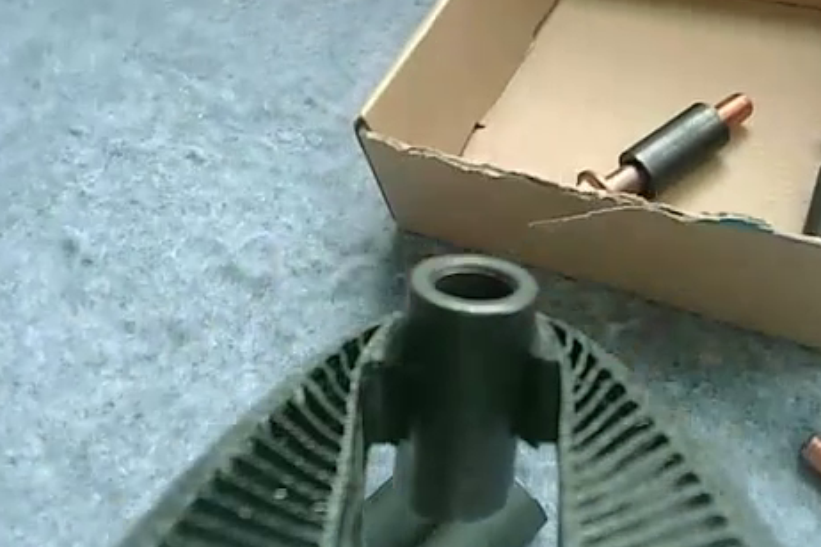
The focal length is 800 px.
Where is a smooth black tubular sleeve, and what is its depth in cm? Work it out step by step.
Pixel: (695, 134)
Edges: (661, 127), (691, 169)
Size in pixels = sqrt((691 - 661)**2 + (169 - 127)**2) = 52 px
Actual size ~ 1.7 cm
Distance from the camera = focal length * actual size / size in pixels = 800 * 1.7 / 52 = 26.2 cm
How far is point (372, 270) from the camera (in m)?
0.260
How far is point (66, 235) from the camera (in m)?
0.286
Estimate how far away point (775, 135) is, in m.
0.276
